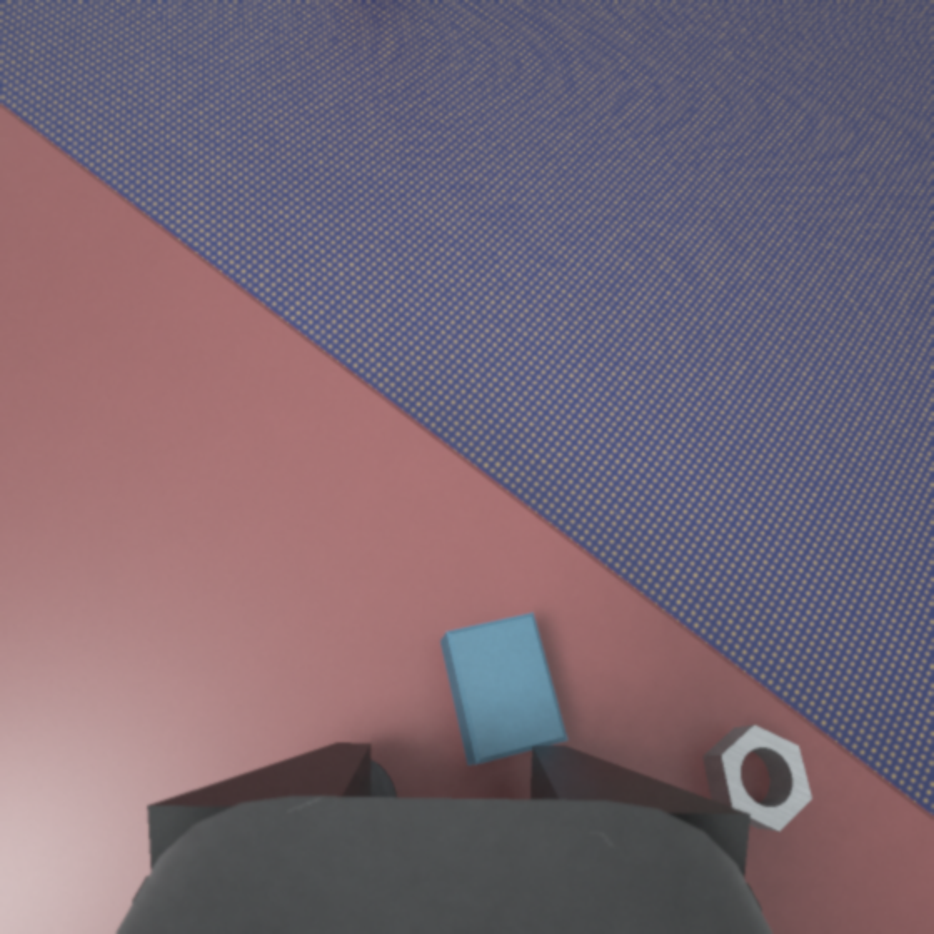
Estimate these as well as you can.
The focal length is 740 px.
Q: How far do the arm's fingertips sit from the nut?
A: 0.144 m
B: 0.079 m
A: B
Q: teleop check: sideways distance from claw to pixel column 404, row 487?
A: left by 0.012 m
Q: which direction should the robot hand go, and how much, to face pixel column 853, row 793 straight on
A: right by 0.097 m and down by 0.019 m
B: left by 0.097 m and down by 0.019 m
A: A
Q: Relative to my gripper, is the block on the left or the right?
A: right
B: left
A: A
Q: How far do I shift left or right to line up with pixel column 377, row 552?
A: left by 0.019 m
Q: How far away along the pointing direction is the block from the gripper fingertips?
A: 0.010 m
